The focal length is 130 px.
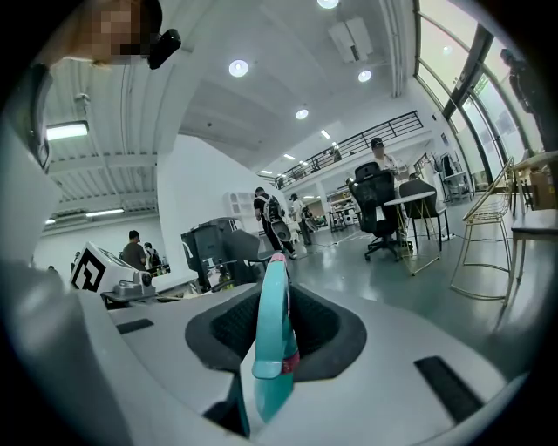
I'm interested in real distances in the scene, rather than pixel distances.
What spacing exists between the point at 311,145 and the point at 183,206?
7.148 meters

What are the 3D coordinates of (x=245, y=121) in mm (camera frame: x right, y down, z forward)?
(-1606, -4690, 5293)

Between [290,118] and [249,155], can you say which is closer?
[290,118]

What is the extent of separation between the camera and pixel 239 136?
19.887ft

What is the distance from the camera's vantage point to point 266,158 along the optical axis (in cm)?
797.0

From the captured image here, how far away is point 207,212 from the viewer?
268.4 cm

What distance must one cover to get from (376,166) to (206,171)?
339.5 cm

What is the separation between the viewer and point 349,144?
504.3 cm

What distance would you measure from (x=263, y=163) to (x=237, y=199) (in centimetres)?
594.5

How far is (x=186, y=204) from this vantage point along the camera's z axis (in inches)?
92.39

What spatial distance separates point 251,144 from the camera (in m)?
6.817

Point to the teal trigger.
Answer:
(271, 332)

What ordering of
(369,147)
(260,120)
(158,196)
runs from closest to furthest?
(158,196)
(369,147)
(260,120)

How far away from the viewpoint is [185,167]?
2496 mm

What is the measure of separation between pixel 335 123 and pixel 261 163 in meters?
4.962

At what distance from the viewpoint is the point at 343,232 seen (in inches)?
153.18

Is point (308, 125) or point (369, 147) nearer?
point (369, 147)

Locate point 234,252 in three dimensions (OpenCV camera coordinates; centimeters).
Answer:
(-58.5, 42.3, 166.4)
